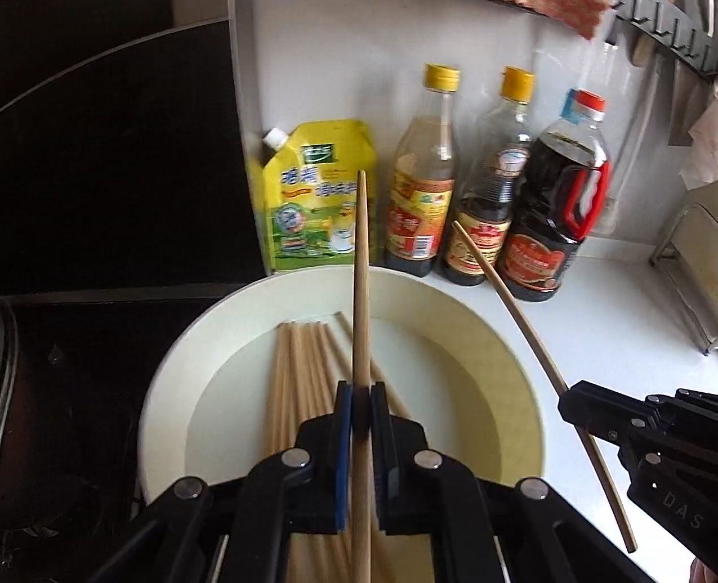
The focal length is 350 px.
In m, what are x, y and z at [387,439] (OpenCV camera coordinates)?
(0.008, 0.039, 0.086)

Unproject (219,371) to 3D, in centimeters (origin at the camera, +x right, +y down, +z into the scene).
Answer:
(-12.7, 7.2, 29.0)

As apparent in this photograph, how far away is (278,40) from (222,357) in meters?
0.315

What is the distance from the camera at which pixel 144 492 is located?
0.528 ft

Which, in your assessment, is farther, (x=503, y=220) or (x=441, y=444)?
(x=503, y=220)

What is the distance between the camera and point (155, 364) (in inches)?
12.35

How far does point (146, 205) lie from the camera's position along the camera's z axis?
0.977 feet

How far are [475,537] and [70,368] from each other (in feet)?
1.435

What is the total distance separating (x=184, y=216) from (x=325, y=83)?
19.9 centimetres

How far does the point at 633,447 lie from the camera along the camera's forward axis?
9.5cm

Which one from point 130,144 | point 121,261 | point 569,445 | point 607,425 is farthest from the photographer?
point 121,261

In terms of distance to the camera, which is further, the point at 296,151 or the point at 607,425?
the point at 296,151

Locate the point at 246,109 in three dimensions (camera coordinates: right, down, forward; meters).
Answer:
(-0.099, -0.163, 0.265)

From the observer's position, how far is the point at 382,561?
186mm

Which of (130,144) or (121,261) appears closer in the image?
(130,144)

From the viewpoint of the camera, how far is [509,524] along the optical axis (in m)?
0.060

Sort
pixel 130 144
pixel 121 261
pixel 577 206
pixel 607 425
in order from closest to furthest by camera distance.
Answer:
1. pixel 607 425
2. pixel 130 144
3. pixel 577 206
4. pixel 121 261

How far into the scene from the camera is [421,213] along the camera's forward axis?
343 millimetres

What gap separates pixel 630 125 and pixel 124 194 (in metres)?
0.629

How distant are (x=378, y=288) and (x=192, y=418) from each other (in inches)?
8.06

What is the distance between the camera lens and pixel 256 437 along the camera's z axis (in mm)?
251

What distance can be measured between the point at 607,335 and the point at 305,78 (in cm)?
47.7

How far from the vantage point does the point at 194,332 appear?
256 millimetres
